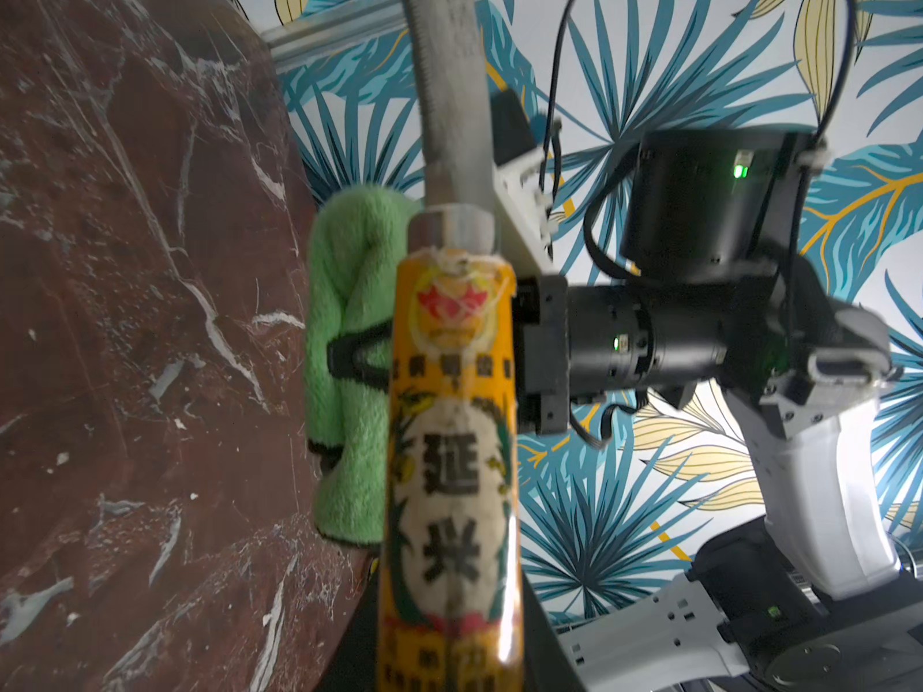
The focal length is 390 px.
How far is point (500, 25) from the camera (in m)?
0.571
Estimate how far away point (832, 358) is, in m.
0.168
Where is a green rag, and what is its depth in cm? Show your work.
Position in the image: (357, 239)
Edges: (329, 538), (369, 186)
Span in pixels = sqrt((369 - 329)^2 + (538 - 186)^2) = 354 px
Actual span: about 14.1 cm
Depth = focal length * actual span / span in pixels = 390 * 14.1 / 354 = 15.5 cm
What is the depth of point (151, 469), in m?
0.206
